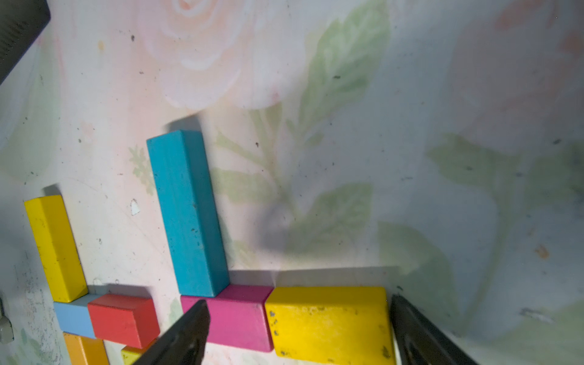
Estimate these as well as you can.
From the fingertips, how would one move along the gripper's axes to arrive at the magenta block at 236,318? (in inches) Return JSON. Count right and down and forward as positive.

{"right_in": -1.3, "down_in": 1.0, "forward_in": 0.4}

